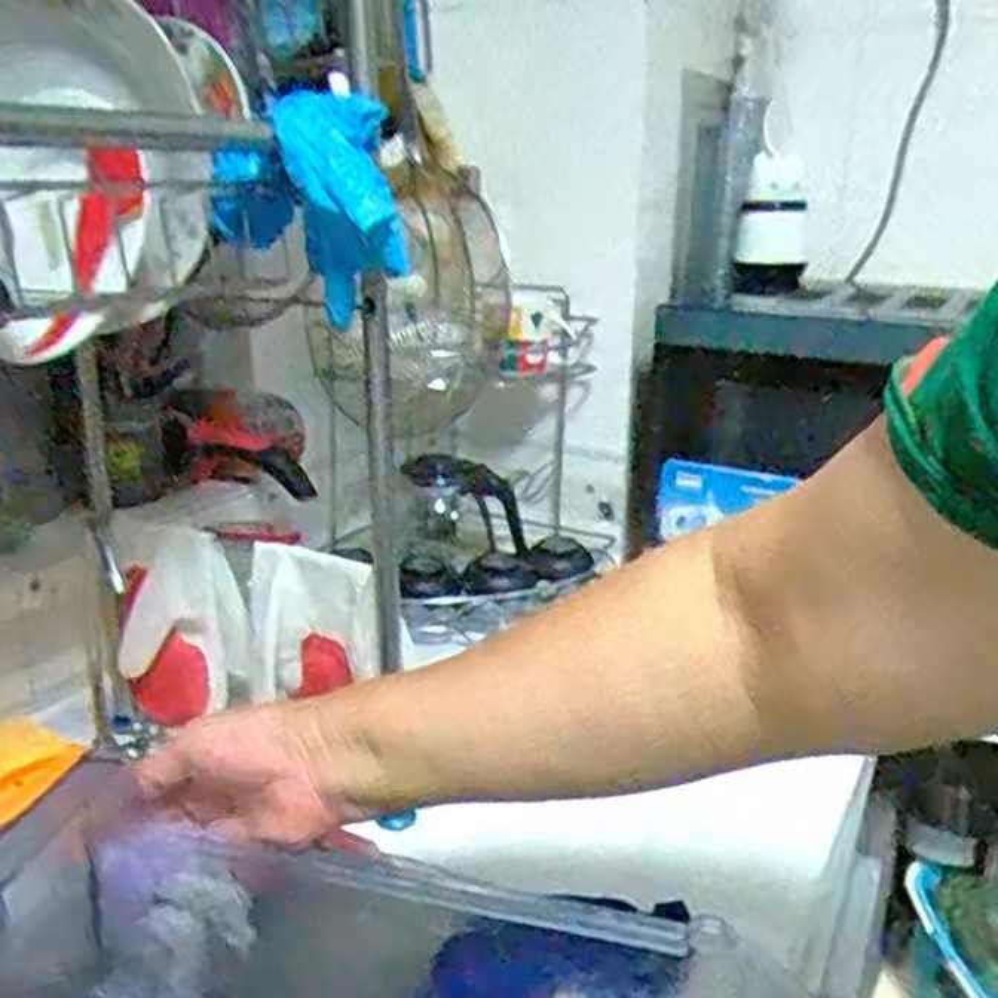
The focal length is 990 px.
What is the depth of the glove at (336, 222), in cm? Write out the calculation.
Endpoints: (333, 91), (335, 327)
Real size ≈ 12.7 cm
Size in pixels = √((335 − 333)² + (327 − 91)²) = 236 px
Distance = focal length × real size / size in pixels = 990 × 12.7 / 236 = 53.3 cm
